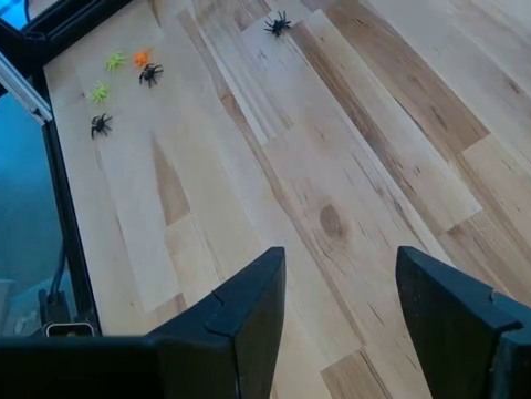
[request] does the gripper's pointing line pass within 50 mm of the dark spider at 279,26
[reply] No.
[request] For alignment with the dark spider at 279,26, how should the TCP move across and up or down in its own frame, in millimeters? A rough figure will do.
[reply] left by 48 / up by 97
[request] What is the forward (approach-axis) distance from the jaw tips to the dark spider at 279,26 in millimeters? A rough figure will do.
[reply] 355
